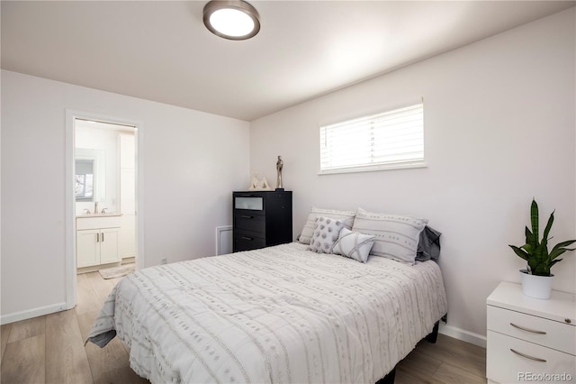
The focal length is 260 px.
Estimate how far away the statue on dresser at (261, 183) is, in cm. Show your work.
Edges: (248, 188), (271, 188)
Actual span ≈ 35.1 cm
Span in pixels = 271 - 248 = 23 px
Depth = focal length × actual span / span in pixels = 260 × 35.1 / 23 = 396.8 cm
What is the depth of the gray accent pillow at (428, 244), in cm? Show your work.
Edges: (428, 225), (423, 261)
Actual span ≈ 32.0 cm
Span in pixels = √((428 - 423)² + (261 - 225)²) = 36 px
Depth = focal length × actual span / span in pixels = 260 × 32.0 / 36 = 231.1 cm
